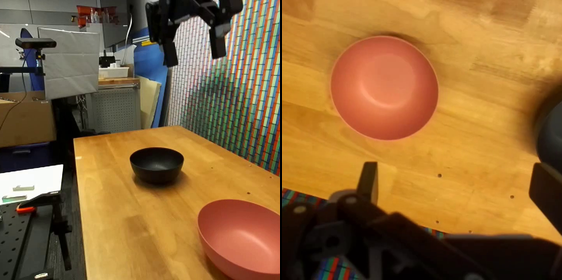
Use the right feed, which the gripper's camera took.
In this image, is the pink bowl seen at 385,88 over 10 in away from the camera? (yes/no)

yes

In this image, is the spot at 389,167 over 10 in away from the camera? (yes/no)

yes

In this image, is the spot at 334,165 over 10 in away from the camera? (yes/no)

yes

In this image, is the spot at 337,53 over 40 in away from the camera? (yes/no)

no

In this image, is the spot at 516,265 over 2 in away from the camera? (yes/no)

yes

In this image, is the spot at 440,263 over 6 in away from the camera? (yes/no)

no

